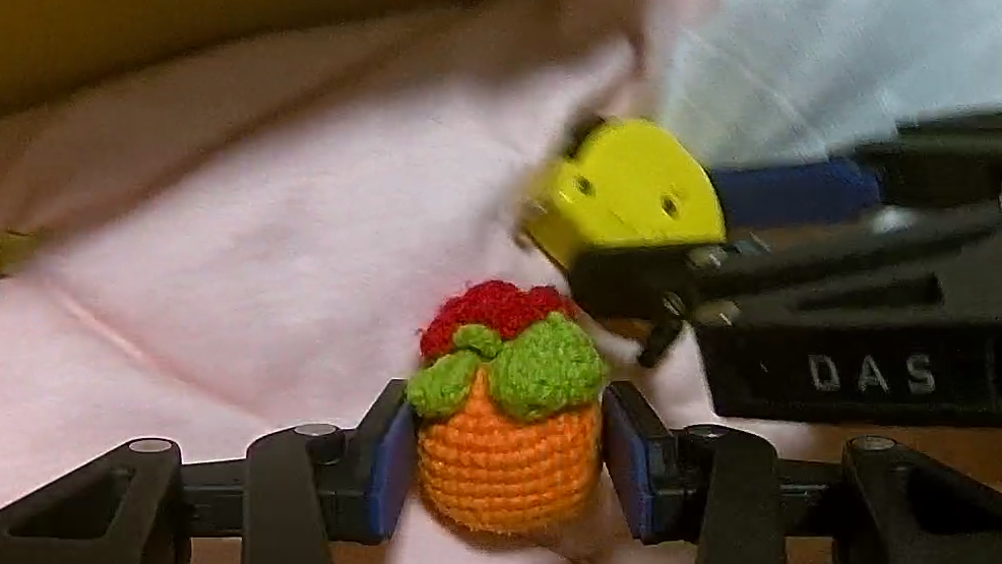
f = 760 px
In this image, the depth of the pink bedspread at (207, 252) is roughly 153mm.
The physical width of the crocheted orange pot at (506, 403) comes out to 34mm.
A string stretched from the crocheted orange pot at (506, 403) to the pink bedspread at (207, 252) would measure 73mm.
